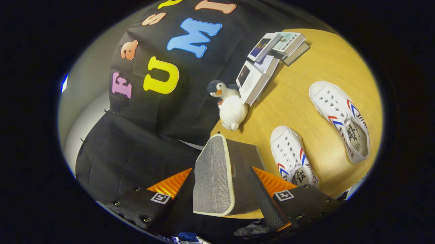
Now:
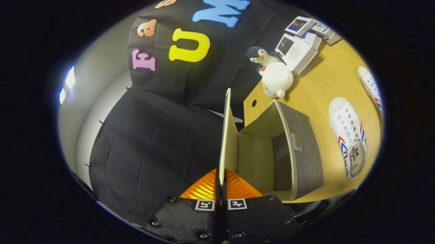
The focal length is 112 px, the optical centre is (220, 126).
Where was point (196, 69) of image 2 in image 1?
[167, 100]
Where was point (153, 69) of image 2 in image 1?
[129, 96]
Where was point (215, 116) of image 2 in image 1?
[184, 147]
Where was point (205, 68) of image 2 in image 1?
[175, 100]
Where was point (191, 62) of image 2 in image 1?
[162, 93]
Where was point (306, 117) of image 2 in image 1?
[252, 147]
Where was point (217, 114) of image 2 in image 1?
[187, 144]
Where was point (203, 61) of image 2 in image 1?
[172, 94]
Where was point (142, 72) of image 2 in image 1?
[119, 97]
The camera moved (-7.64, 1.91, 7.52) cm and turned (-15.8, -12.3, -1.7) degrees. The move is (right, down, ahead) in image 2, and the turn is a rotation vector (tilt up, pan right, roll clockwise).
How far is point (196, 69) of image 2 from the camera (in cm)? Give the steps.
Match in image 1: (167, 100)
Lens distortion: too large to triangulate
Depth ≈ 76.2 cm
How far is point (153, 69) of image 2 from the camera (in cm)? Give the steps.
Match in image 1: (129, 96)
Lens distortion: too large to triangulate
Depth ≈ 76.0 cm
